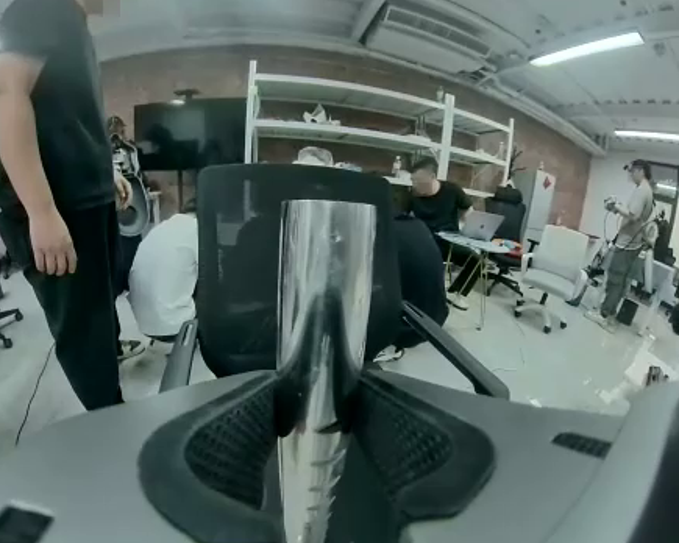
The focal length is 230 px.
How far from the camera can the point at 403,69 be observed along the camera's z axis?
2454 mm

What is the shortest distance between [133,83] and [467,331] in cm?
442.9

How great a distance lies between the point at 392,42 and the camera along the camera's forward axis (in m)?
2.00

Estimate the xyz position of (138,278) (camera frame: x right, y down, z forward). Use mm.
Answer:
(-902, 44, 853)

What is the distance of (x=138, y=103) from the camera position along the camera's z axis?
1.83 m

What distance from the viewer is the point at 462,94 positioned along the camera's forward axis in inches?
106.46

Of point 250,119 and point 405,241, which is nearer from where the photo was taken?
point 405,241

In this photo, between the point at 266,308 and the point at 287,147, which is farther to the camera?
the point at 287,147

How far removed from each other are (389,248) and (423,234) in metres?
0.59

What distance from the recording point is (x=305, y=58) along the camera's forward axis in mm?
2175

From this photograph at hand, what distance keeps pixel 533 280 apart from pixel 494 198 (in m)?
1.17

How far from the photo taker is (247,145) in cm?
184.7

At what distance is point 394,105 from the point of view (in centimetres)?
227.6

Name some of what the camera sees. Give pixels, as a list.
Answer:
- shiny metal vacuum wand (322, 375)

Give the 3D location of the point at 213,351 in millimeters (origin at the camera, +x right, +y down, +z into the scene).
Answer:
(-269, 178, 457)

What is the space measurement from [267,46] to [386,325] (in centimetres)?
326.0

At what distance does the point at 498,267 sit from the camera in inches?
96.92

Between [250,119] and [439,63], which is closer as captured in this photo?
[250,119]
